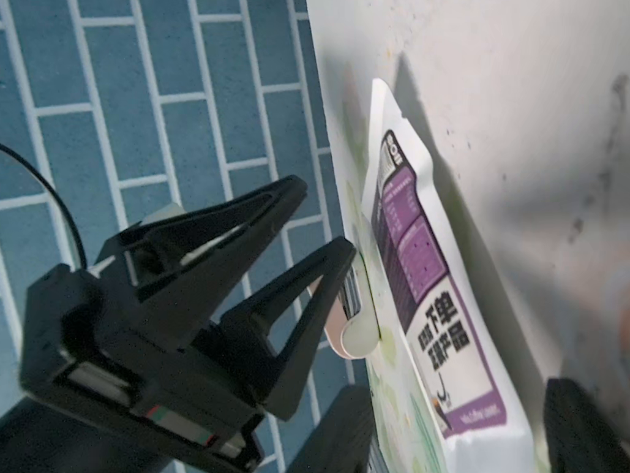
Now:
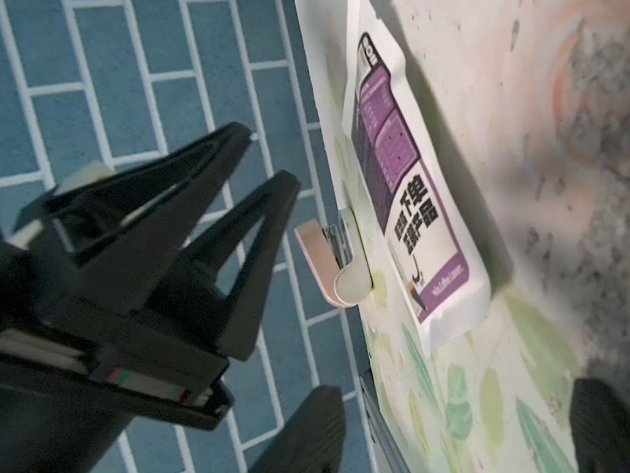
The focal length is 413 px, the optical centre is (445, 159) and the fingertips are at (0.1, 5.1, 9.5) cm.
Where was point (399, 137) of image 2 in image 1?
[426, 247]
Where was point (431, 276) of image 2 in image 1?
[461, 402]
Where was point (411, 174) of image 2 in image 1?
[438, 290]
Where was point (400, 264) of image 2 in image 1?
[423, 373]
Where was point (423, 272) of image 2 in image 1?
[450, 394]
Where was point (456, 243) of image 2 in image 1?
[490, 377]
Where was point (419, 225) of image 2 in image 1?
[447, 346]
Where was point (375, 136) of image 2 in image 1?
[398, 239]
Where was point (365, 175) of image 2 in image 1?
[386, 265]
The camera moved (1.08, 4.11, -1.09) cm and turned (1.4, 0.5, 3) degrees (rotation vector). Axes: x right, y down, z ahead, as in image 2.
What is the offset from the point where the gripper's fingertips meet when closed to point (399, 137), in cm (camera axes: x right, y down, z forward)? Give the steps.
Same point in image 1: (426, 247)
Lens distortion: small
Corrected for the turn = (426, 247) rotated by (-1.4, -0.5, -3) degrees = (427, 259)
Parallax in y = 259 − 137 = 122 px
Pixels from centre = 259 − 159 = 100 px
Depth = (focal length × move down − pixels from centre × move ahead) ÷ parallax = (413 × 4.11 − 100 × (-1.09)) ÷ 122 = (1697.43 − (-109)) ÷ 122 = 1806.43 ÷ 122 = 14.8 cm
Right of the camera = (x − centre x) × depth ÷ focal length = (399 − 445) × 14.8 ÷ 413 = -1.6 cm
Down from the camera = (y − centre y) × depth ÷ focal length = (137 − 159) × 14.8 ÷ 413 = -0.8 cm
Offset = (right, down, depth) − fingertips = (-1.6, -0.8, 14.8) − (0.1, 5.1, 9.5) = (-1.7, -5.9, 5.3) cm
If I closed now, would that point be between the fingertips? no
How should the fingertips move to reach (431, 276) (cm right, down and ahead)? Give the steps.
Same point in image 1: (461, 402)
Lens distortion: small
Corrected for the turn = (461, 402) rotated by (-1.4, -0.5, -3) degrees = (471, 415)
Parallax in y = 415 − 276 = 139 px
Pixels from centre = 415 − 159 = 256 px
Depth = (focal length × move down − pixels from centre × move ahead) ÷ parallax = (413 × 4.11 − 256 × (-1.09)) ÷ 139 = (1697.43 − (-279.04)) ÷ 139 = 1976.47 ÷ 139 = 14.2 cm
Right of the camera ≈ -0.5 cm
Down from the camera ≈ 3.7 cm
Offset = (right, down, depth) − fingertips = (-0.5, 3.7, 14.2) − (0.1, 5.1, 9.5) = (-0.6, -1.4, 4.7) cm
If I closed now, would that point be between the fingertips? no
